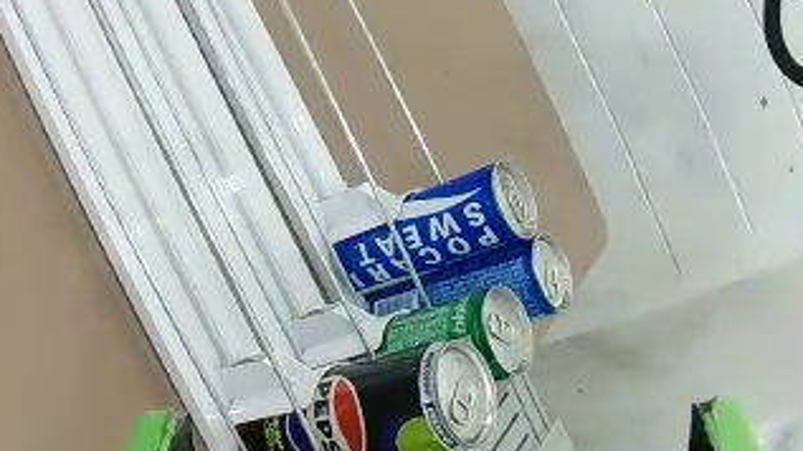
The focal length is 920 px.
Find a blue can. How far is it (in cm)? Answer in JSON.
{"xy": [477, 214], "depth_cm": 54.3}
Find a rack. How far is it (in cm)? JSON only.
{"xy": [219, 201], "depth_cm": 55.0}
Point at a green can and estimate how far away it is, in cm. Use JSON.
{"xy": [490, 320], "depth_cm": 47.6}
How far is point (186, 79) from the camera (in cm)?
56.7
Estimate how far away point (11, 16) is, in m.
0.477
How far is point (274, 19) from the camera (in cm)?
68.0
